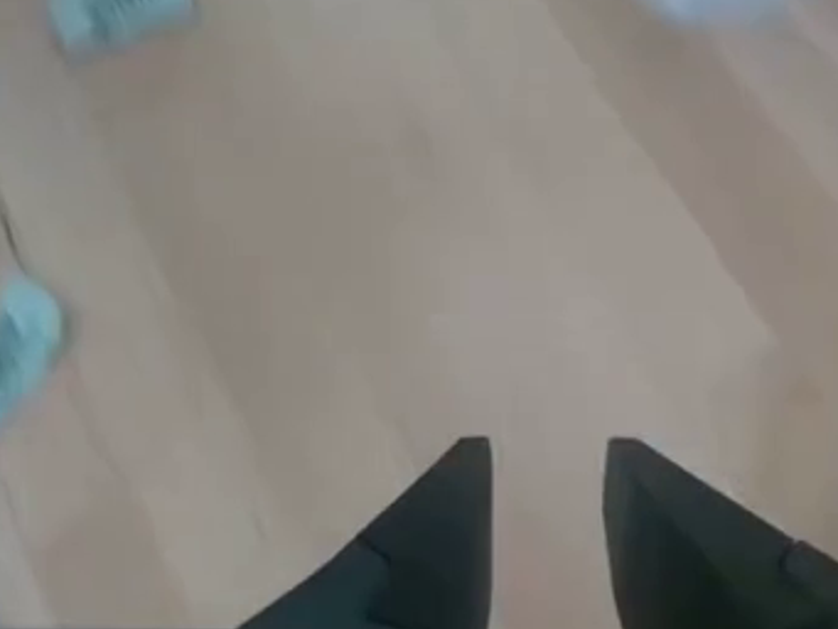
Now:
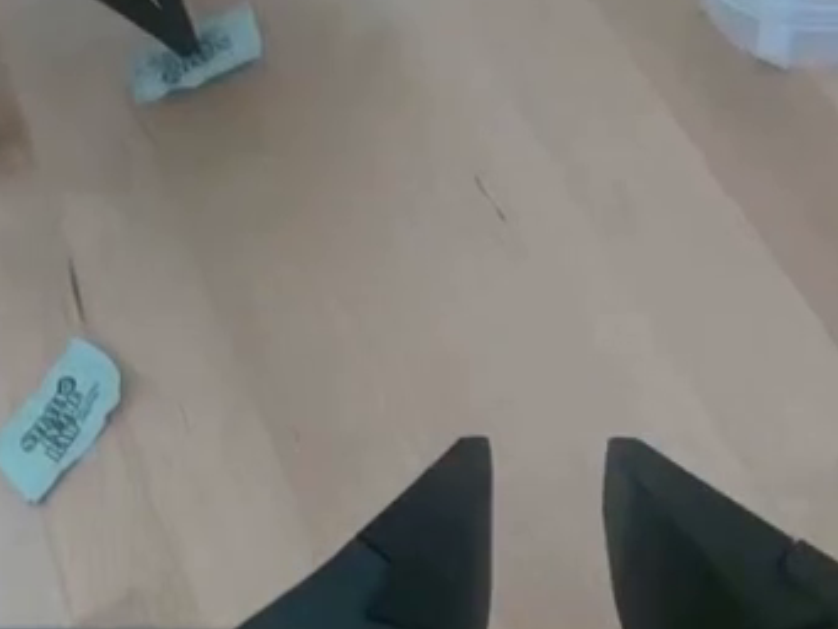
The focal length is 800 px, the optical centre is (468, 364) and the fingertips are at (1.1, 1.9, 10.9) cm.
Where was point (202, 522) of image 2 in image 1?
[153, 453]
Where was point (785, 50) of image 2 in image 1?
[684, 2]
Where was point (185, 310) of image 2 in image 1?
[124, 248]
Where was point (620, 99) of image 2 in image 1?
[537, 50]
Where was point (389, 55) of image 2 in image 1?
[315, 9]
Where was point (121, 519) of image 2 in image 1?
[70, 453]
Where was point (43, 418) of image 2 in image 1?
out of view
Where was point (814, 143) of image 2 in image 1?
[710, 94]
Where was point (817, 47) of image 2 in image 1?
[712, 5]
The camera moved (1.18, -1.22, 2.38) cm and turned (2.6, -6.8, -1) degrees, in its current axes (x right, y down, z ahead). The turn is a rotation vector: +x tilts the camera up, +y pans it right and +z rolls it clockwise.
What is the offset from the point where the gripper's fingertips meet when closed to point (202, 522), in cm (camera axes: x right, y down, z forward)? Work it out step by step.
Same point in image 1: (153, 453)
Lens distortion: small
Corrected for the turn = (153, 453) rotated by (-2.6, 6.8, 1) degrees = (255, 481)
Parallax in x = 255 - 202 = 53 px
Pixels from centre = 255 - 468 = -213 px
Depth = (focal length · move right - pixels from centre · move ahead) / parallax = (800 · 1.18 - (-213) · 2.38) / 53 = (944 - (-506.94)) / 53 = 1450.94 / 53 = 27.4 cm
Right of the camera = (x - centre x) · depth / focal length = (202 - 468) · 27.4 / 800 = -9.1 cm
Down from the camera = (y - centre y) · depth / focal length = (522 - 364) · 27.4 / 800 = 5.4 cm
Offset = (right, down, depth) - fingertips = (-9.1, 5.4, 27.4) - (1.1, 1.9, 10.9) = (-10.2, 3.5, 16.5) cm
Between the fingers? no
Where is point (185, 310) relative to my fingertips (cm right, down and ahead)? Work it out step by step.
Same point in image 1: (124, 248)
Lens distortion: small
Corrected for the turn = (124, 248) rotated by (-2.6, 6.8, 1) degrees = (235, 284)
Parallax in x = 235 - 185 = 50 px
Pixels from centre = 235 - 468 = -233 px
Depth = (focal length · move right - pixels from centre · move ahead) / parallax = (800 · 1.18 - (-233) · 2.38) / 50 = (944 - (-554.54)) / 50 = 1498.54 / 50 = 30.0 cm
Right of the camera = (x - centre x) · depth / focal length = (185 - 468) · 30.0 / 800 = -10.6 cm
Down from the camera = (y - centre y) · depth / focal length = (310 - 364) · 30.0 / 800 = -2.0 cm
Offset = (right, down, depth) - fingertips = (-10.6, -2.0, 30.0) - (1.1, 1.9, 10.9) = (-11.7, -3.9, 19.1) cm
Between the fingers? no
